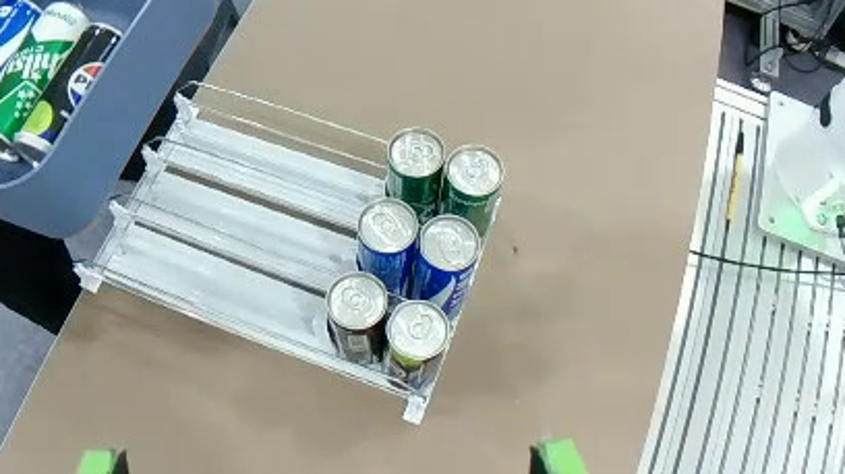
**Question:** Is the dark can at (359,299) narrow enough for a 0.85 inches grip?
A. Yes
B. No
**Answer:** B

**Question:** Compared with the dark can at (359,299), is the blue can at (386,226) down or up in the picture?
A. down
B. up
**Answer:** B

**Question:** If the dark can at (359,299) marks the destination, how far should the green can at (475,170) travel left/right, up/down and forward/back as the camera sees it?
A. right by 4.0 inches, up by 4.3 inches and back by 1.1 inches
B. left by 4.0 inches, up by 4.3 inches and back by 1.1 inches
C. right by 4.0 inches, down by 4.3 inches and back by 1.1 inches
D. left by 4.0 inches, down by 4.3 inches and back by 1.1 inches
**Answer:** D

